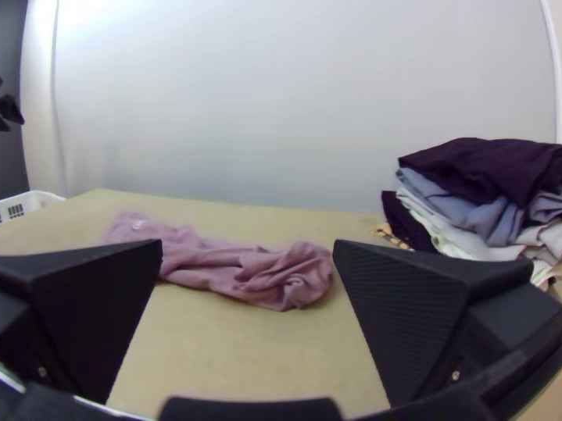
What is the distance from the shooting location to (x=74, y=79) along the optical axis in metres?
0.788

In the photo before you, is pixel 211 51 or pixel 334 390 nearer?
pixel 334 390

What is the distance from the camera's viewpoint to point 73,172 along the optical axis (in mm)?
955

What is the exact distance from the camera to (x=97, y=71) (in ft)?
2.431

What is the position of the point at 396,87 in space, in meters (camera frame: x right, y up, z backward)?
(0.271, 0.270, -0.525)

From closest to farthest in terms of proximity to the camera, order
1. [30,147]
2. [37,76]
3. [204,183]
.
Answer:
[204,183] → [37,76] → [30,147]

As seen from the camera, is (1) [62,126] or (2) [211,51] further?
(1) [62,126]

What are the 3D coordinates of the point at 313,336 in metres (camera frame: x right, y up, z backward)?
(0.034, -0.127, -0.249)

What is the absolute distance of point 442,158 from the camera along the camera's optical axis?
1.067 feet

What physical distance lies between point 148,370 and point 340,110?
604 mm

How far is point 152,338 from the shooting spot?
23.3 centimetres

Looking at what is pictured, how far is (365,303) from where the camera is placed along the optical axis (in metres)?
0.087

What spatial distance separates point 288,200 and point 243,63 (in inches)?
14.76

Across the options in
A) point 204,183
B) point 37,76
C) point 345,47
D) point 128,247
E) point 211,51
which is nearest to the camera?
point 128,247

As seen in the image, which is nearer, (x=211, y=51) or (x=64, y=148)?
(x=211, y=51)

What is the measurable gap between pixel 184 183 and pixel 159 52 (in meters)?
0.425

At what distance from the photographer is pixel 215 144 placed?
70.7cm

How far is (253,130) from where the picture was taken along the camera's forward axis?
26.09 inches

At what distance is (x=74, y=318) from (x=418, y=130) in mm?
652

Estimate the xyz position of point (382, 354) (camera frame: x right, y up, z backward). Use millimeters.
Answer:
(34, -48, -74)

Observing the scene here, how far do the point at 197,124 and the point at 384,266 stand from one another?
2.392 feet

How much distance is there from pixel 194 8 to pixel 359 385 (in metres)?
0.876

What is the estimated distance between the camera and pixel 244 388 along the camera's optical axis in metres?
0.189
